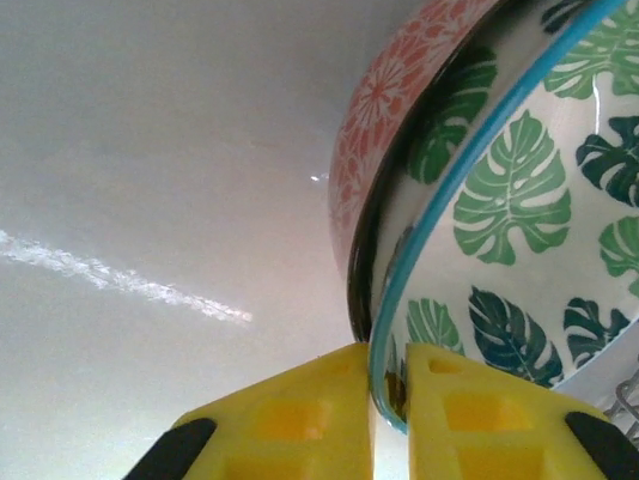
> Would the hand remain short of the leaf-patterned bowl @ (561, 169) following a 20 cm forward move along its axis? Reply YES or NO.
NO
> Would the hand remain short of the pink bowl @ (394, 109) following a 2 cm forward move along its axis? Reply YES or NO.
NO
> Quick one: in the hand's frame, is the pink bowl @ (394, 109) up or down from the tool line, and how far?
5.0 cm up
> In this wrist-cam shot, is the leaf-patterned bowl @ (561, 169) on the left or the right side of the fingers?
right
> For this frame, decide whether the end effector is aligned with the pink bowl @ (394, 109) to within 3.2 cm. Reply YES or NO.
NO
